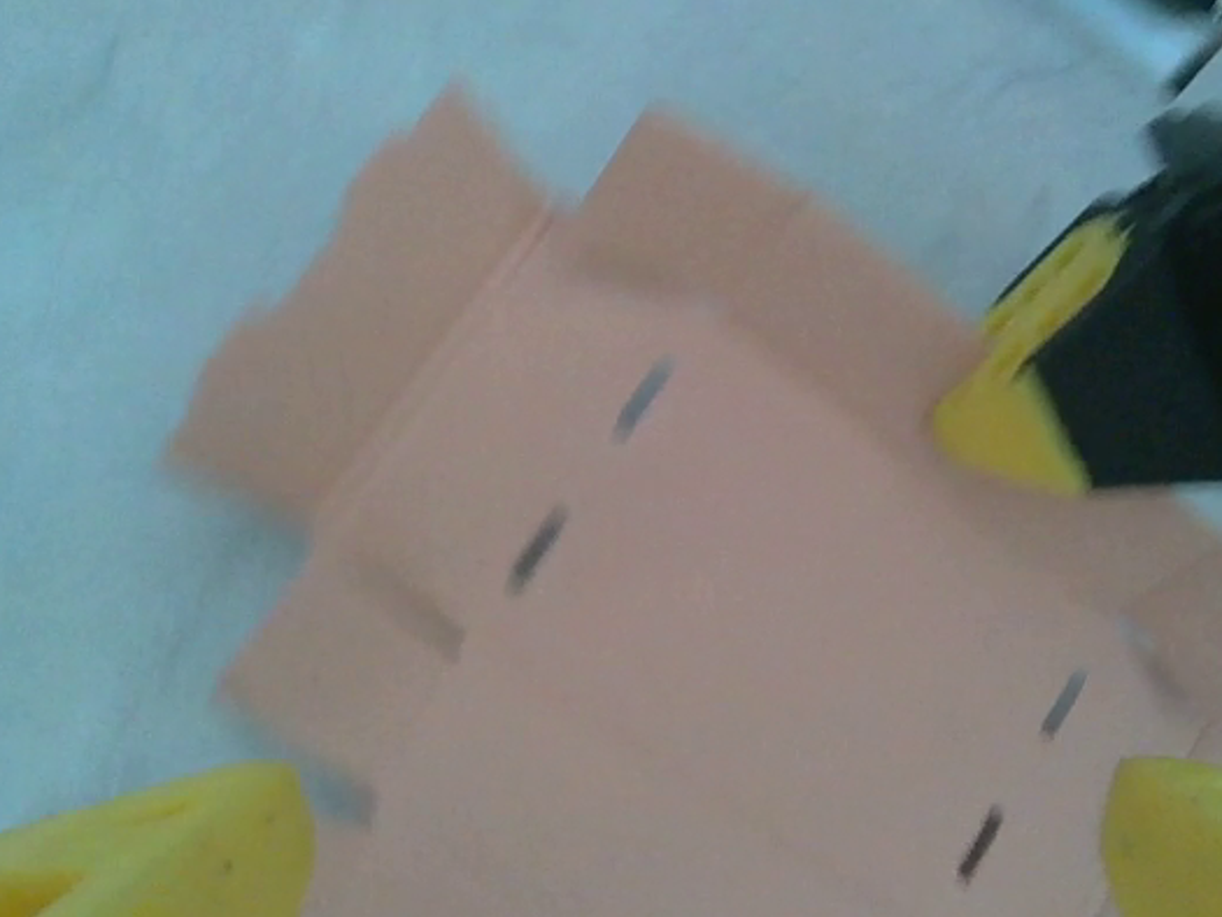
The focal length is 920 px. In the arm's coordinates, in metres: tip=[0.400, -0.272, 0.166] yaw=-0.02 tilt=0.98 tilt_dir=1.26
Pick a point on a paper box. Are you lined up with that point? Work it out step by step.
Paper box: pixel (734, 706)
Going straight down, the gripper lands at: (462, 871)
Offset right in the image: about 0.061 m
Offset up in the image: about 0.038 m
Image right, in the arm's axes = (cos(yaw), sin(yaw)) = (cos(-0.02), sin(-0.02)) = (1.000, -0.020)
Image up, in the arm's axes = (-sin(yaw), cos(yaw)) = (0.020, 1.000)
Move = offset right * image right + offset up * image up = 0.061 * (1.000, -0.020) + 0.038 * (0.020, 1.000) = (0.062, 0.037) m
Goal = tip + move = (0.400, -0.272) + (0.062, 0.037) = (0.462, -0.235) m
Length of the move = sqrt(0.062^2 + 0.037^2) = 0.072 m
Lined up (within 0.02 m)? 0.072 >= 0.02, so no
